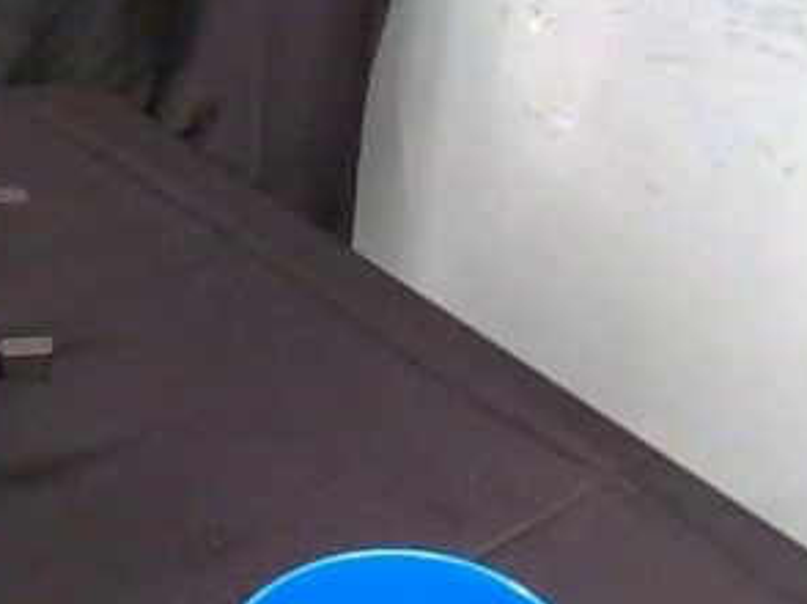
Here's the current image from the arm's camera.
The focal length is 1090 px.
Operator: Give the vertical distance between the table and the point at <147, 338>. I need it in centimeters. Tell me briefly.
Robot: It's 0.0 cm up.
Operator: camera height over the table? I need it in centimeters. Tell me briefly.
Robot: It's 30.8 cm up.
